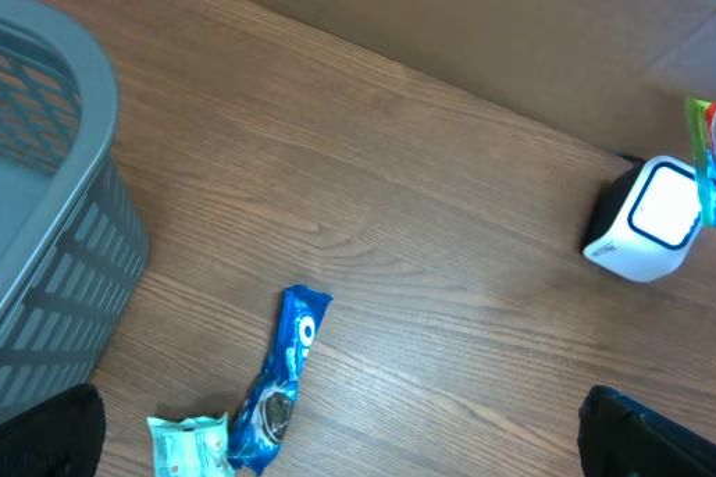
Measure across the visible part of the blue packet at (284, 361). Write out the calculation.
True span ≈ 17.8 cm
Endpoints: (246, 464), (311, 290)
Span in the image = √((311 − 246)² + (464 − 290)²) = 186 px
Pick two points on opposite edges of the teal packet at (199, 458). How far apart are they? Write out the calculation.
True span ≈ 6.6 cm
Endpoints: (154, 460), (225, 457)
Span in the image = √((225 − 154)² + (460 − 457)²) = 71 px
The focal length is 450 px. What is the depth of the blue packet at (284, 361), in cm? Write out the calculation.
Distance = focal length × true span / span in the image = 450 × 17.8 / 186 = 43.1 cm
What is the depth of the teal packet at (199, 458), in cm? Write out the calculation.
Distance = focal length × true span / span in the image = 450 × 6.6 / 71 = 41.8 cm
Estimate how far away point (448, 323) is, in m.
0.510
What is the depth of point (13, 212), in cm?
47.3
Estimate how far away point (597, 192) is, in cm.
58.5
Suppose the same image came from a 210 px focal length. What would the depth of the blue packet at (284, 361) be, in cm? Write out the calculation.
Distance = focal length × true span / span in the image = 210 × 17.8 / 186 = 20.1 cm
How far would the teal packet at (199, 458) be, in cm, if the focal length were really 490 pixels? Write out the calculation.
Distance = focal length × true span / span in the image = 490 × 6.6 / 71 = 45.5 cm
